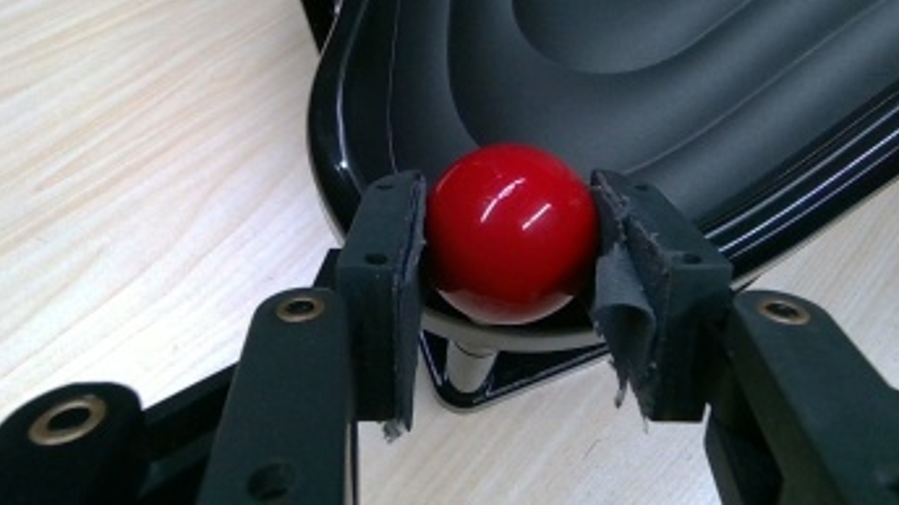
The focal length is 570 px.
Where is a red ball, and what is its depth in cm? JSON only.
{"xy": [508, 202], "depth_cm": 8.8}
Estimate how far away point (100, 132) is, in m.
0.27
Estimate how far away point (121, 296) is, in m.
0.23
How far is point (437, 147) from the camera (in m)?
0.12
